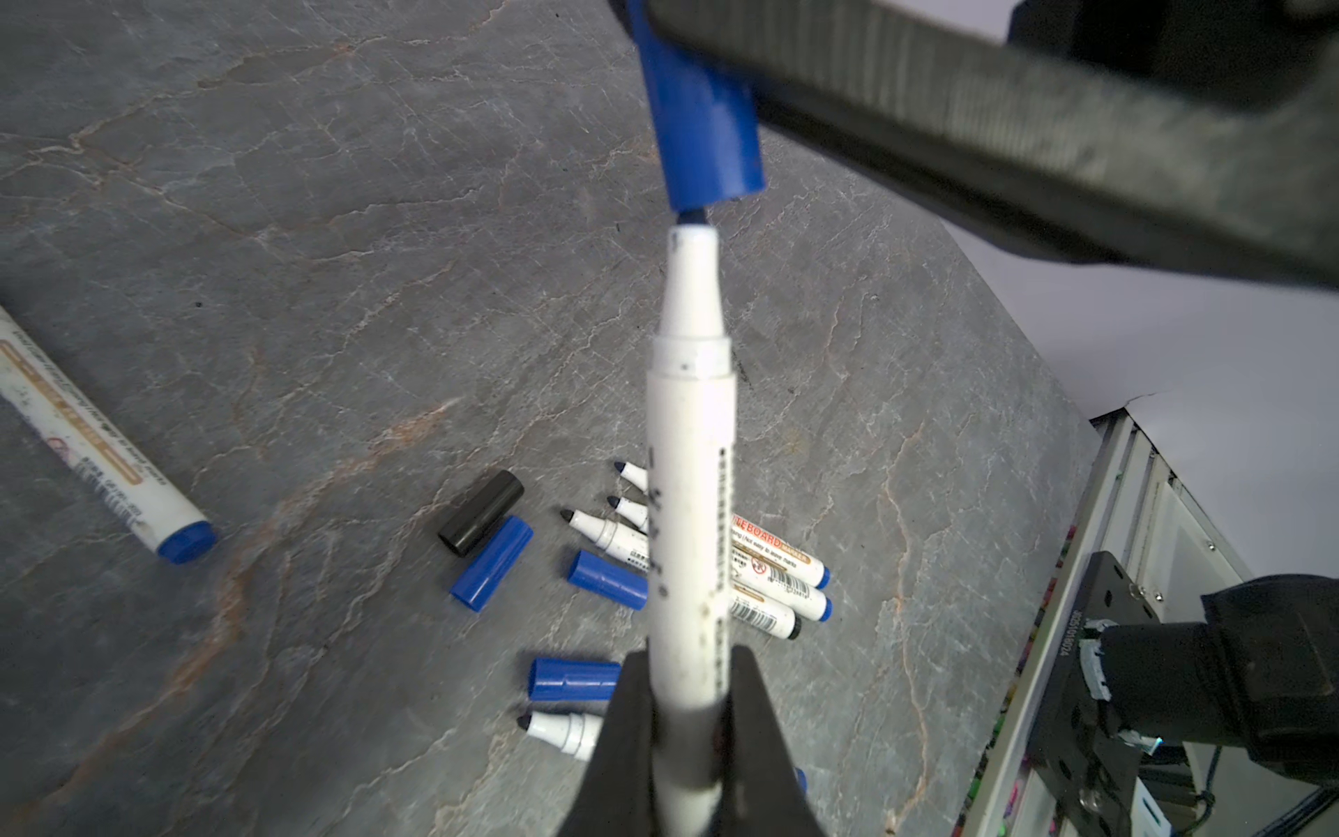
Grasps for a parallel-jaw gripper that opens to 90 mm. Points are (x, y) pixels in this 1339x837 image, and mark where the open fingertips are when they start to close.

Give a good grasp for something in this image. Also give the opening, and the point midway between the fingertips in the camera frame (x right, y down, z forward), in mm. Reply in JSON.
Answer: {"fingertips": [[433, 497], [538, 577]], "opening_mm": 51, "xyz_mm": [-78, 48, 191]}

